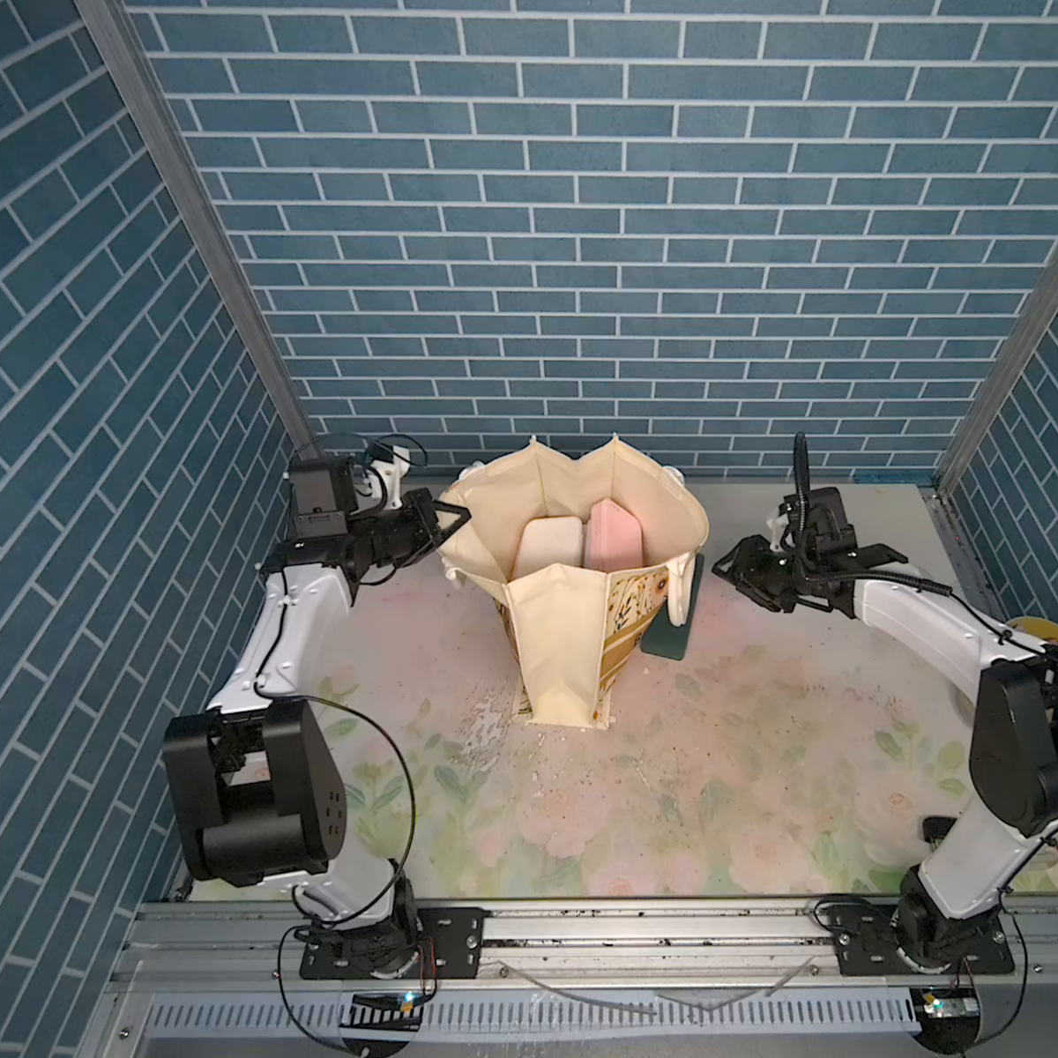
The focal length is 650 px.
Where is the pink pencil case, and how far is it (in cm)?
(614, 534), 92.9 cm
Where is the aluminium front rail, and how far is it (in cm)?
(173, 974), 74.3 cm
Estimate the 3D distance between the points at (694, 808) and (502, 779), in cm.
25.9
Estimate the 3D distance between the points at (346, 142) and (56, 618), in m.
0.644
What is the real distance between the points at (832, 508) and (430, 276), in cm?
66.2
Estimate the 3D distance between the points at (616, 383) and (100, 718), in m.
0.831
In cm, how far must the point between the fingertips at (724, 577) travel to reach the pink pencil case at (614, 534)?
16.9
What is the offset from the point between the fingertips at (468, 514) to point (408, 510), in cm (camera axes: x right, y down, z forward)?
-4.9, -0.1, -9.2
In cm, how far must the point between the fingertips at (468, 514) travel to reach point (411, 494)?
11.1
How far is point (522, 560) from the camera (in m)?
0.982
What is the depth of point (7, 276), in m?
0.602
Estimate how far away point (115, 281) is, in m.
0.742
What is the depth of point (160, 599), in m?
0.812
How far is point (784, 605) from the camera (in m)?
0.853
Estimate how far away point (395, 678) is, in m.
0.973
